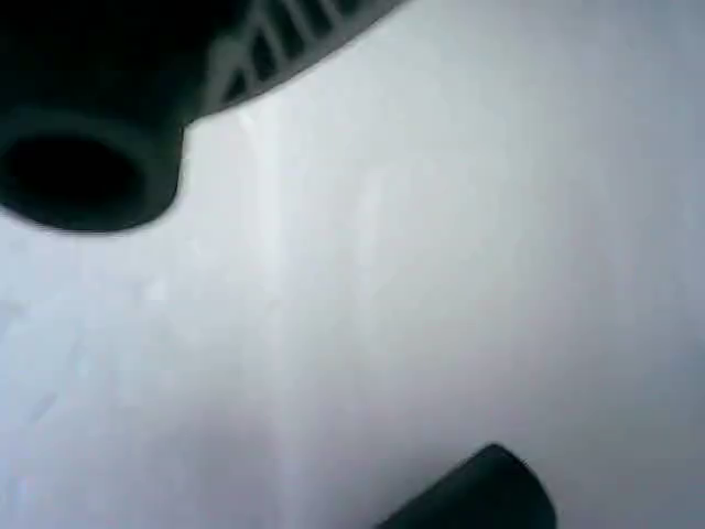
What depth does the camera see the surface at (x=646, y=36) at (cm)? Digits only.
19.2
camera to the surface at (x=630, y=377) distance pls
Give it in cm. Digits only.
21.5
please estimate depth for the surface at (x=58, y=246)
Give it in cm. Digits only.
20.8
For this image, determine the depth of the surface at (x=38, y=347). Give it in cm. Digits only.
21.6
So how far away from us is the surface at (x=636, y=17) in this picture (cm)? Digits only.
19.0
